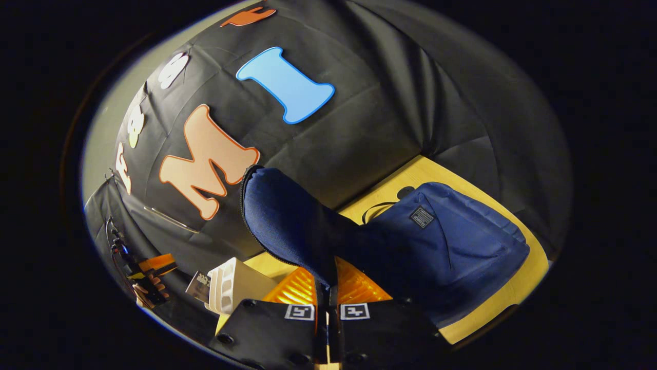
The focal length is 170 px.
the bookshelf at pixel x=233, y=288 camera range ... 0.292 m.
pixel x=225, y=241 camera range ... 0.598 m.
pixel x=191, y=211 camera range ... 0.476 m.
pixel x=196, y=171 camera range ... 0.406 m.
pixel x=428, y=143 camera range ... 0.471 m.
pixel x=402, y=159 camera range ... 0.494 m.
